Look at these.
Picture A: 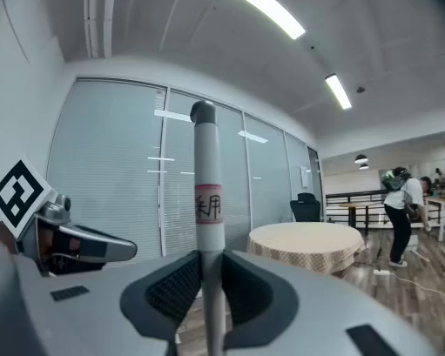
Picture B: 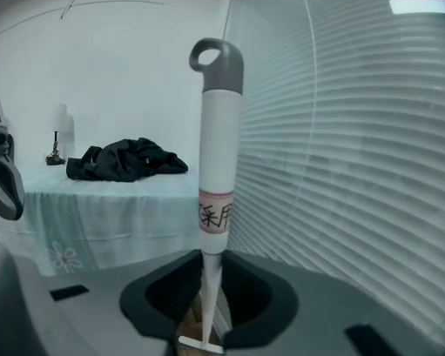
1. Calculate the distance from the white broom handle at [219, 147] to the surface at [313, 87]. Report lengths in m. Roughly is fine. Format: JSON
{"value_m": 0.3}
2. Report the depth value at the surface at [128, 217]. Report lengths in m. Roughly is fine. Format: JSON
{"value_m": 0.3}
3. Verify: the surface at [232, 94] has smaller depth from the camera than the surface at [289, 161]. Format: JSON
{"value": true}
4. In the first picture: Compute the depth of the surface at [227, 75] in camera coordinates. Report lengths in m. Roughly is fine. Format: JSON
{"value_m": 1.9}
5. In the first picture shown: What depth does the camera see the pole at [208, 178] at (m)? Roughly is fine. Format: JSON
{"value_m": 0.1}
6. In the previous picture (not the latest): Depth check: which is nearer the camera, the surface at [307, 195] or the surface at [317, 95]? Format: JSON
{"value": "surface at [307, 195]"}
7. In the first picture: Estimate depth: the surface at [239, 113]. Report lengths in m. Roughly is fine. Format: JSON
{"value_m": 1.9}
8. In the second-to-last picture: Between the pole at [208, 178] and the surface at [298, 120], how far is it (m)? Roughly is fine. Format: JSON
{"value_m": 3.8}
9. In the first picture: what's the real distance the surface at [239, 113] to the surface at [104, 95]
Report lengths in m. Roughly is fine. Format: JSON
{"value_m": 1.7}
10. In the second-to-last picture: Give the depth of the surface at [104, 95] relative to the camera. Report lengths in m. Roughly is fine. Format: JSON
{"value_m": 0.9}
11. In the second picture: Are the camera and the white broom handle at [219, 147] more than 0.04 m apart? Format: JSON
{"value": true}
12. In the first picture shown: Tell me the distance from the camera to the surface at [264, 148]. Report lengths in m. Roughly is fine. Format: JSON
{"value_m": 2.0}
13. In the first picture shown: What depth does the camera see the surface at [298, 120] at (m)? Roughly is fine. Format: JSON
{"value_m": 3.0}
